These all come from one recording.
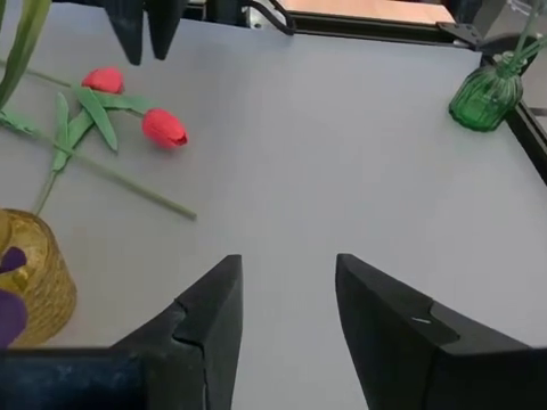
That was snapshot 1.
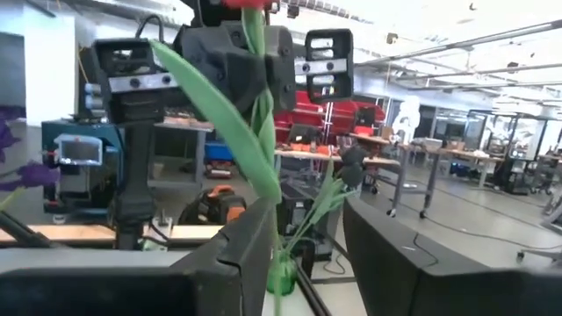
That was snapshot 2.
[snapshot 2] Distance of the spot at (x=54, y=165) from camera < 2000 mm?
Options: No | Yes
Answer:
No
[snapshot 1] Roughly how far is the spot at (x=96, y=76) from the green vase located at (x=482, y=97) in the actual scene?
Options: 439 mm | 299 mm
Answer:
439 mm
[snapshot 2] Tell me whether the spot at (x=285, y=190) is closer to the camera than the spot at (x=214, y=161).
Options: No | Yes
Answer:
Yes
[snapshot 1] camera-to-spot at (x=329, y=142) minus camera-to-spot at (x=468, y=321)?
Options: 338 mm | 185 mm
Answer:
338 mm
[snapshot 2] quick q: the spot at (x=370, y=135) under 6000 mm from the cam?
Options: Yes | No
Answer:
Yes
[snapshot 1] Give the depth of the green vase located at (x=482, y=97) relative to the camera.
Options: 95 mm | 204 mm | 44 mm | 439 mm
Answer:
439 mm
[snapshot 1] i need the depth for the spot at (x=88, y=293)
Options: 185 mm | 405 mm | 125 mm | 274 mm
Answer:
274 mm
